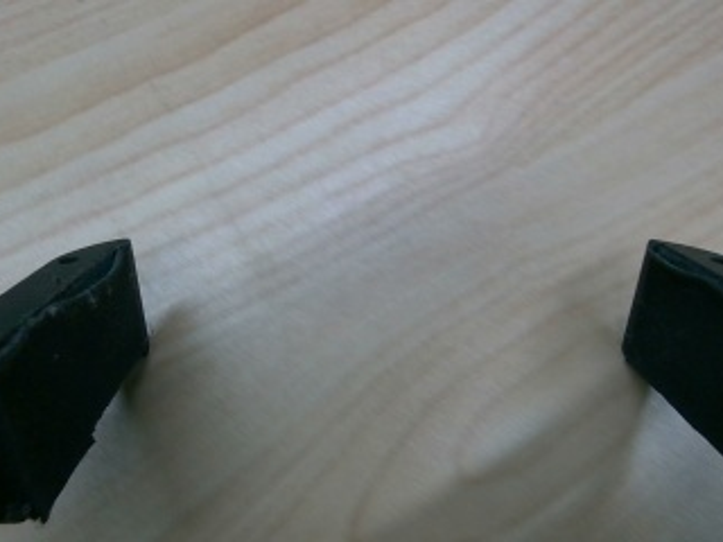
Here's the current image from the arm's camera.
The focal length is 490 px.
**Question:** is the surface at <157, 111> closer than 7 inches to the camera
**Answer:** yes

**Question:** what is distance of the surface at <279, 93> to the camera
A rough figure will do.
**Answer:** Roughly 5 inches.

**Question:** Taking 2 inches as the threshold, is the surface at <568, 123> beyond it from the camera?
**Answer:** yes

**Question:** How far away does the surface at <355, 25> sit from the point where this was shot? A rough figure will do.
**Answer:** I'd say 5 inches.

